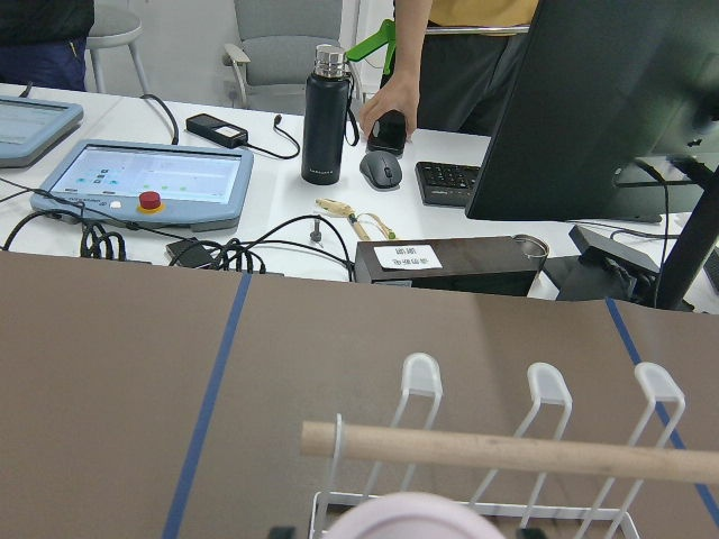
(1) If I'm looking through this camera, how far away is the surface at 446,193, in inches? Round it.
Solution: It's roughly 36 inches from the lens.
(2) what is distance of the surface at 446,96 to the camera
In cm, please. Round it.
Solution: Approximately 121 centimetres.
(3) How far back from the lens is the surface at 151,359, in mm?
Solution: I'd say 447 millimetres.
